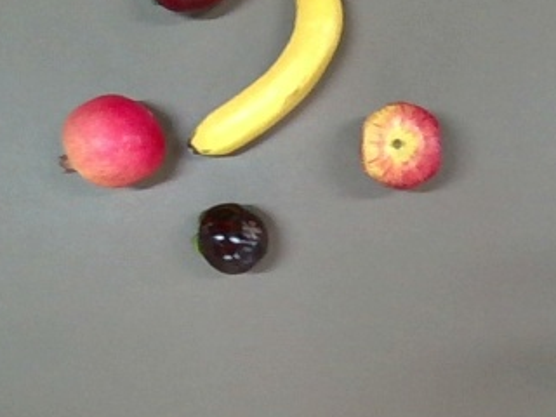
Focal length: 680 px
**Width of the small dark red fruit seen at 231,237 please. (in millimeters) Tell me briefly.**
59 millimetres, roughly.

**What's the depth to the long curved yellow banana, in millimeters? Tell me briefly.**
Approximately 556 millimetres.

